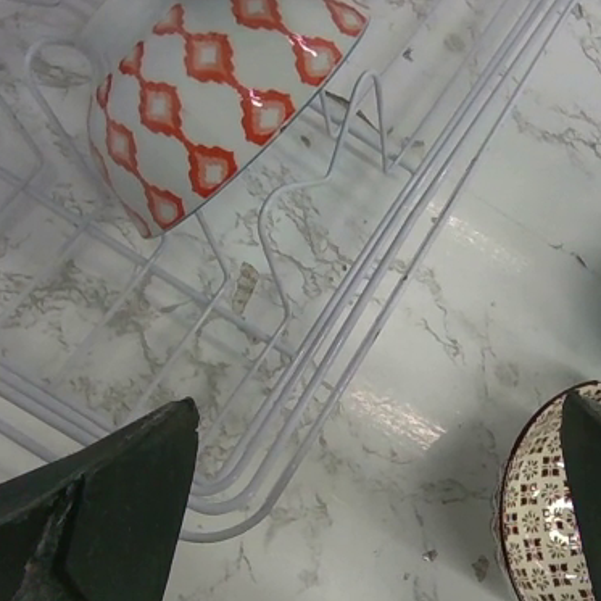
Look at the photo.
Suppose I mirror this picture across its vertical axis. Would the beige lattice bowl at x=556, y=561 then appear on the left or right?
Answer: left
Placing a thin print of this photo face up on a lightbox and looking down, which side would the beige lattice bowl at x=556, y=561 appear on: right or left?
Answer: right
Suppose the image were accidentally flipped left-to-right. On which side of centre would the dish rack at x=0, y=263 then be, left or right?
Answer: right
